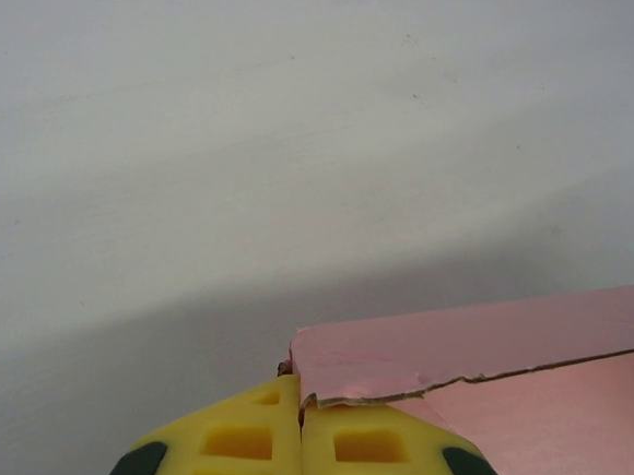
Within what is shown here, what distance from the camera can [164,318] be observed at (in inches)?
8.04

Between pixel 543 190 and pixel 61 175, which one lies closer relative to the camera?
pixel 61 175

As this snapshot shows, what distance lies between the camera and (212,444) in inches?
2.70

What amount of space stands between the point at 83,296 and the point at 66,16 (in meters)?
0.22

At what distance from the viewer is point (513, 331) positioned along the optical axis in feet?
0.31

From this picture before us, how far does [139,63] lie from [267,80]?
0.09 meters

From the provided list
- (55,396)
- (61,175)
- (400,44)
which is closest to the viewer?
(55,396)

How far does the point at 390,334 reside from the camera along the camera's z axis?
0.10 metres

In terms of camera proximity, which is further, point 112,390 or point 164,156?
point 164,156

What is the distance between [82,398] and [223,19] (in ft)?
0.93

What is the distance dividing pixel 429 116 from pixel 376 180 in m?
0.08

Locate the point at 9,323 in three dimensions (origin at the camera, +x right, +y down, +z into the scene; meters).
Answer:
(-0.140, 0.039, 0.188)

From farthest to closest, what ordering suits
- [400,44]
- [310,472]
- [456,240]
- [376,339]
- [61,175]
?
1. [400,44]
2. [456,240]
3. [61,175]
4. [376,339]
5. [310,472]

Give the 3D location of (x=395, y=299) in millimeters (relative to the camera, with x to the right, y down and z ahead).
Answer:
(43, 34, 235)

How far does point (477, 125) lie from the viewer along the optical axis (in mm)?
324

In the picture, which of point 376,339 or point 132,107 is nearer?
point 376,339

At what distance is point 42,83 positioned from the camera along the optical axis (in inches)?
10.32

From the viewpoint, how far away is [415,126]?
0.31 meters

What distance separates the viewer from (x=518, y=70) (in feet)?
1.22

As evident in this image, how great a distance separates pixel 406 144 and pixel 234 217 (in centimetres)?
13.3

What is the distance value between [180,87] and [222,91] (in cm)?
2.7

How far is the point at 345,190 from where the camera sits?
267 mm

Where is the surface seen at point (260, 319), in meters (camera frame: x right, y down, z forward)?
(-0.028, 0.041, 0.214)
